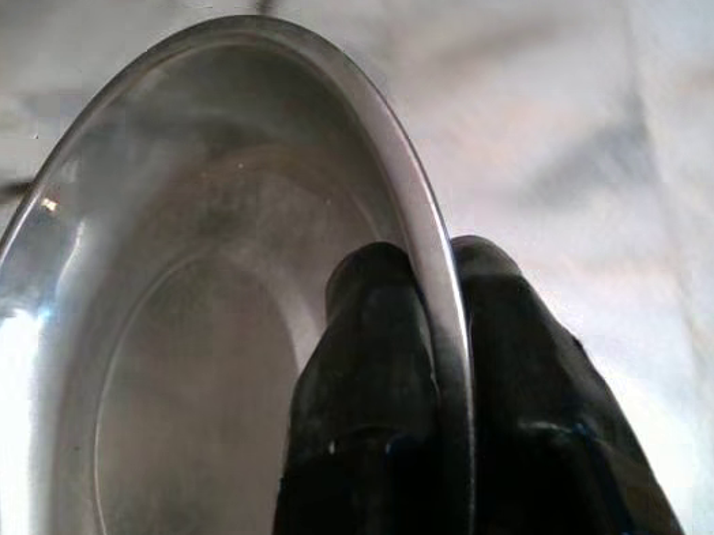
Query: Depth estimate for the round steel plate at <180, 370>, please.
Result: That's 15.4 cm.
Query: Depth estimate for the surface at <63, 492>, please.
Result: That's 17.0 cm.
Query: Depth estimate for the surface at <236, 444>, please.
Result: That's 13.1 cm.
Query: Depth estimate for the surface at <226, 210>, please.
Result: That's 15.3 cm.
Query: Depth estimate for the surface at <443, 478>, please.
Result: That's 6.5 cm.
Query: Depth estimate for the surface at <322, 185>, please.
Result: That's 13.2 cm.
